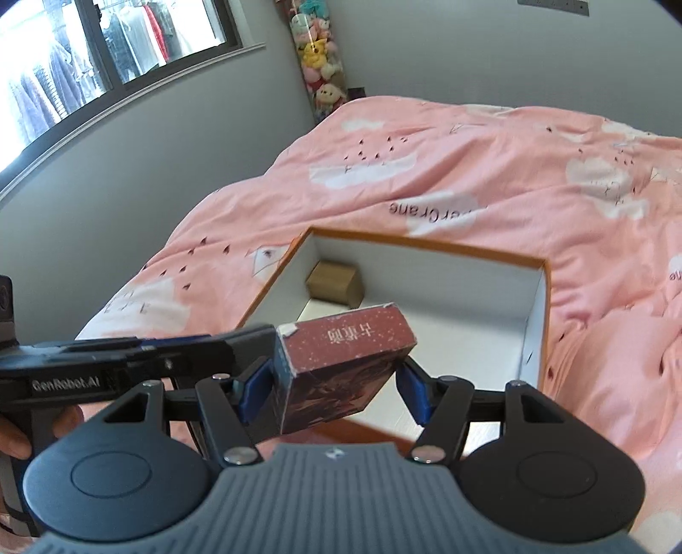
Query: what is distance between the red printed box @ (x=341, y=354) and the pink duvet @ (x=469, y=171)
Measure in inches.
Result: roughly 19.8 in
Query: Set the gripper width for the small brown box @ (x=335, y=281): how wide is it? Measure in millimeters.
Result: That'd be about 57 mm.
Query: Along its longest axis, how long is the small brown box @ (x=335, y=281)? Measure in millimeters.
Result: That's around 81 mm.
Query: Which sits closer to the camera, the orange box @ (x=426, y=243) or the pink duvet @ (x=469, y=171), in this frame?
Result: The orange box, I think.
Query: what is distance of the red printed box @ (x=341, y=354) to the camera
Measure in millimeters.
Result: 103 mm or so.
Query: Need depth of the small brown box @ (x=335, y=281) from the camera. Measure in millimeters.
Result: Somewhere near 414 mm.
